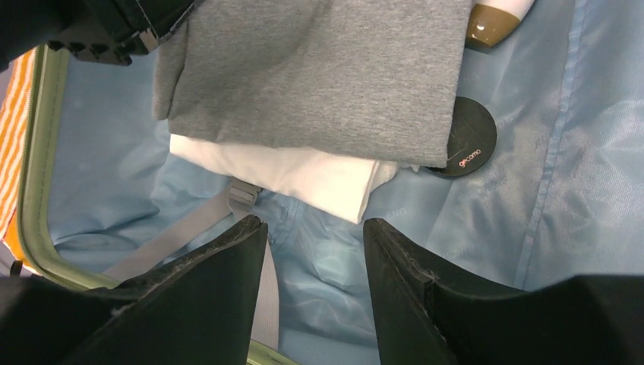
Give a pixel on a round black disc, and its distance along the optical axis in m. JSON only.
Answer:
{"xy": [471, 137], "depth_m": 0.253}

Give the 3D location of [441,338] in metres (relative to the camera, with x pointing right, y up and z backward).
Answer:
(0.022, -0.028, -0.059)

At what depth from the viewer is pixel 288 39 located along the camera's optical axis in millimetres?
267

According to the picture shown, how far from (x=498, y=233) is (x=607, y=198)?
98mm

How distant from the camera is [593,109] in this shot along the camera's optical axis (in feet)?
0.540

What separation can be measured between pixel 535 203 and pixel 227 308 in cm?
18.9

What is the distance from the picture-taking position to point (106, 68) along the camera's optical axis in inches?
12.89

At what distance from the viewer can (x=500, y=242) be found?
9.32 inches

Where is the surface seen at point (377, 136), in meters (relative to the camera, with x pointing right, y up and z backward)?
(0.040, 0.032, -0.232)

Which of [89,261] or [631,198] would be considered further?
[89,261]

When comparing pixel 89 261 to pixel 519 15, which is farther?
pixel 89 261

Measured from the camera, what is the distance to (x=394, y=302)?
9.3cm

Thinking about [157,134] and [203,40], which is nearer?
[203,40]

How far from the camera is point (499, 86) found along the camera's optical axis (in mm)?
268

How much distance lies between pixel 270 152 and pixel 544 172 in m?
0.206

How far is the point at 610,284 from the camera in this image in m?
0.033

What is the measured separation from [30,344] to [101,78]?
0.367 m

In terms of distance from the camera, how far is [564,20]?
8.20 inches
